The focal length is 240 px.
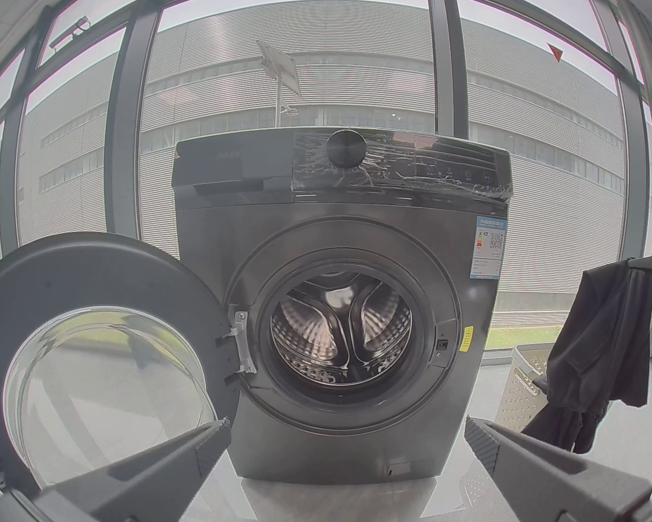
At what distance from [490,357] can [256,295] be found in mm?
1256

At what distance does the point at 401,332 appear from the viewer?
44.0cm

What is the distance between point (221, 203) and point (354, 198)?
0.711ft

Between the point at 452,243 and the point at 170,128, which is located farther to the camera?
the point at 170,128

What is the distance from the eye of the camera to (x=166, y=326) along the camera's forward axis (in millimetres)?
300

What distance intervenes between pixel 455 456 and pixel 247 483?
2.149 ft

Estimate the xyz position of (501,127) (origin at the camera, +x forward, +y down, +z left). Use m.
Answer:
(0.870, -0.621, -0.754)

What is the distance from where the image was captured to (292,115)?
96.5cm

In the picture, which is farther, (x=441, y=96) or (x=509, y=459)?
(x=441, y=96)

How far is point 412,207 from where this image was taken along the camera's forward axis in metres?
0.376

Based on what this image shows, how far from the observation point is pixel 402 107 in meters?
0.941

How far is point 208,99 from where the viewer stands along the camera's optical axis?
0.985 meters

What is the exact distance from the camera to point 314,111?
37.84 inches

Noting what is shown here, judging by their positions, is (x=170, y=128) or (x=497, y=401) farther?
(x=170, y=128)

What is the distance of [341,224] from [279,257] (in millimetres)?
116

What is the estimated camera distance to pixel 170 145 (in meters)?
1.021

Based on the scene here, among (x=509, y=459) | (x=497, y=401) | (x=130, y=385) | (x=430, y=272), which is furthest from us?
(x=497, y=401)

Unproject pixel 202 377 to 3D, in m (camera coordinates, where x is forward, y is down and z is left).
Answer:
(0.341, 0.181, 0.202)

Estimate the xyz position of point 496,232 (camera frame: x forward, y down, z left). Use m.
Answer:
(0.378, -0.061, -0.300)

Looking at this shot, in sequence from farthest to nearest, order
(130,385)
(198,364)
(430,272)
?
(430,272)
(198,364)
(130,385)

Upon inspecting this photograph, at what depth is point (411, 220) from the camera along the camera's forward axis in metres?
0.381

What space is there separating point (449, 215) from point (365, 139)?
18.3cm

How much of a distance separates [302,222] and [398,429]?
0.486m
